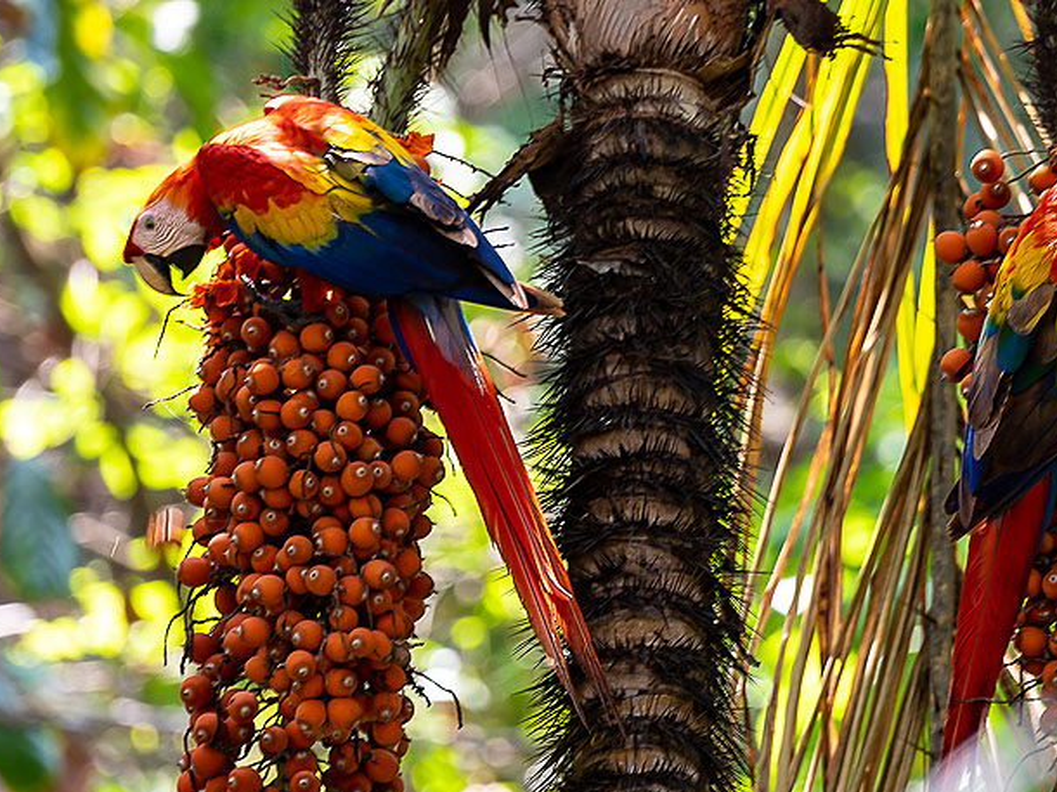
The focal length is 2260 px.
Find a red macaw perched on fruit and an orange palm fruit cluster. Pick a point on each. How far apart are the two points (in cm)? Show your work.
Red macaw perched on fruit: at (390, 253), depth ≈ 208.7 cm
Orange palm fruit cluster: at (295, 633), depth ≈ 196.2 cm
Offset across the image ≈ 35.3 cm
Depth offset = 208.7 − 196.2 = 12.5 cm
Distance = √(offset across the image² + depth offset²) = √(35.3² + 12.5²) = 37.4 cm
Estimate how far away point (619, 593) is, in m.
2.130
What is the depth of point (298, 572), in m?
1.984
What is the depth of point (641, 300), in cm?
216.5
